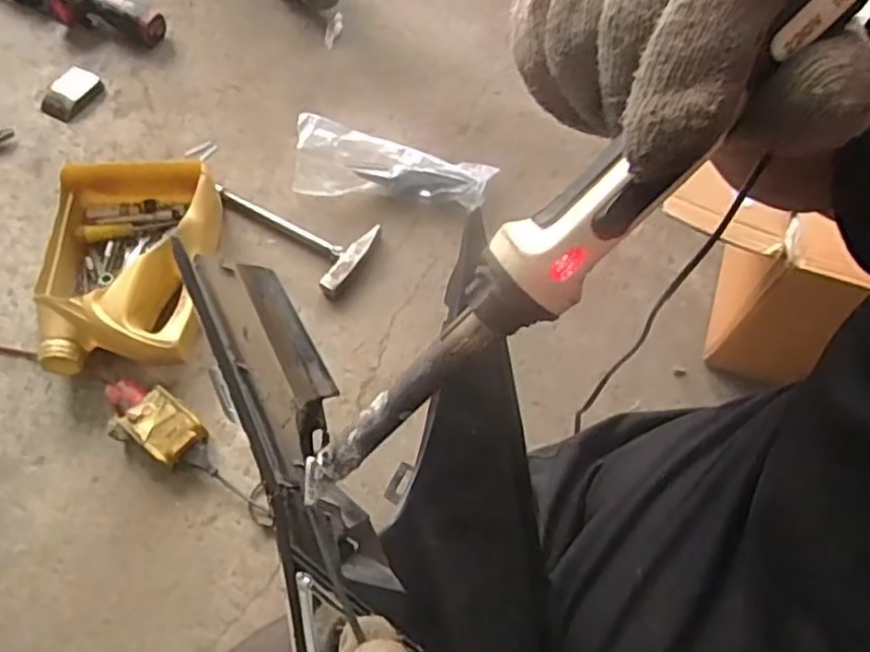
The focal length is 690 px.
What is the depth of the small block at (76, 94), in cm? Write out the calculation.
Opposite edges: (46, 115), (95, 74)
True span: about 10.3 cm
Apparent span = sqrt((95 - 46)^2 + (115 - 74)^2) = 64 px
Depth = focal length * true span / apparent span = 690 * 10.3 / 64 = 111.0 cm
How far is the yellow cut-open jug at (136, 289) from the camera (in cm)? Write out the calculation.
Opposite edges: (132, 161), (132, 362)
True span: about 26.7 cm
Apparent span = 362 - 161 = 201 px
Depth = focal length * true span / apparent span = 690 * 26.7 / 201 = 91.7 cm
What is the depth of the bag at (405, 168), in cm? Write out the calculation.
Opposite edges: (296, 150), (482, 204)
True span: about 28.3 cm
Apparent span = sqrt((482 - 296)^2 + (204 - 150)^2) = 194 px
Depth = focal length * true span / apparent span = 690 * 28.3 / 194 = 100.7 cm
